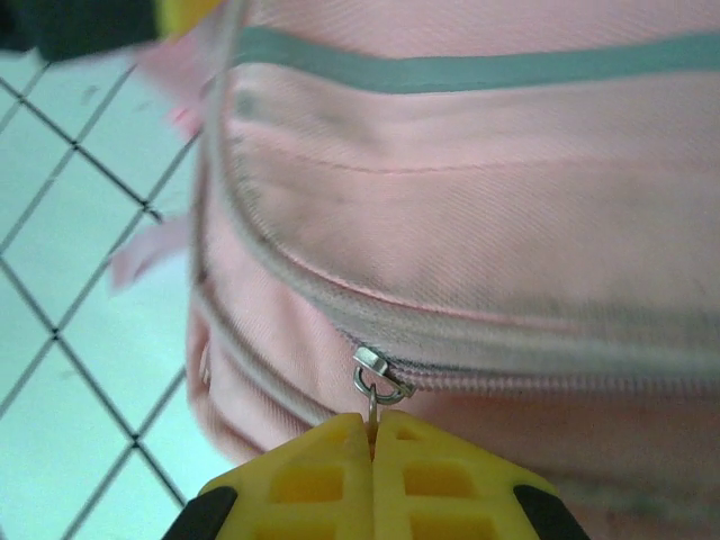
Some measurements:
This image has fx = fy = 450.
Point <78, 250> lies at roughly 29.3 centimeters from the camera.
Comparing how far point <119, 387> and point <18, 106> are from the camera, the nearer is point <119, 387>.
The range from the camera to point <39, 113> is 35.2 centimeters.
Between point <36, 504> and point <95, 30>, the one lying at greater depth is point <36, 504>.
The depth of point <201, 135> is 25.7 centimeters.
